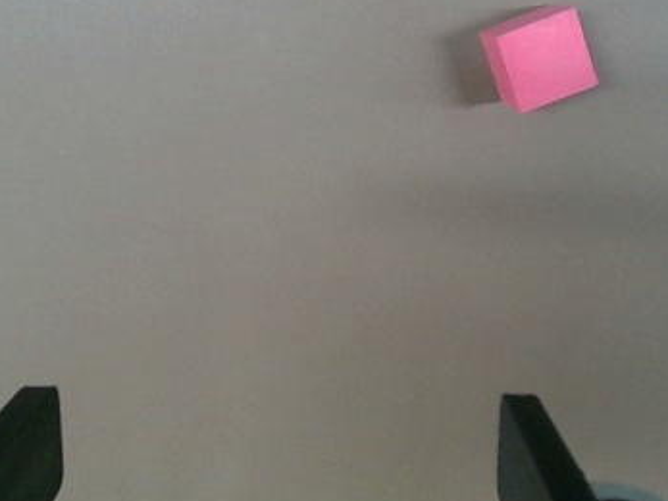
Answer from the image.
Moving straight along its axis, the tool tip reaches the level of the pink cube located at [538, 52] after 38 cm.
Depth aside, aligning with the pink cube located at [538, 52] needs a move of 16 cm right and 10 cm up.
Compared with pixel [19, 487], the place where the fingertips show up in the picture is higher.
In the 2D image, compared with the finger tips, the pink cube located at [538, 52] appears higher.
